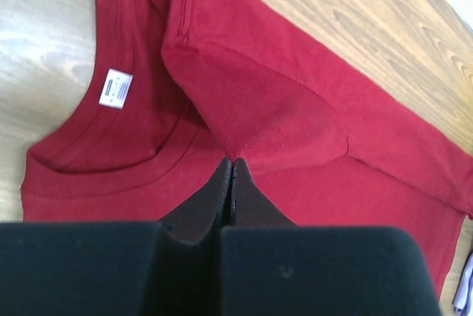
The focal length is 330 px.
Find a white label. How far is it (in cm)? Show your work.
Position in the image: (114, 88)
Endpoints: (110, 106), (121, 72)
Apparent size = √((121 - 110)² + (106 - 72)²) = 36 px
Physical size ≈ 2.8 cm
Distance = focal length · physical size / apparent size = 330 · 2.8 / 36 = 25.7 cm
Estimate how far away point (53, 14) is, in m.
0.23
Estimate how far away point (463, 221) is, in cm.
58.4
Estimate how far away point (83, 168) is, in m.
0.25
